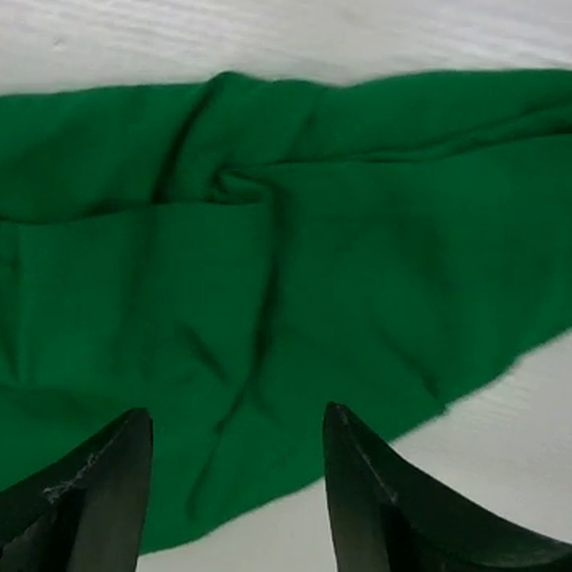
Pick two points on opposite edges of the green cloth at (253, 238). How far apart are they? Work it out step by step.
Physical size ≈ 16.6 cm
Opposite edges: (250, 79), (260, 502)
Apparent size = √((260 − 250)² + (502 − 79)²) = 423 px
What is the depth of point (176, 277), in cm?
22.5
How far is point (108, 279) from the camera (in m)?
0.221
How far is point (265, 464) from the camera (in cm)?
25.8
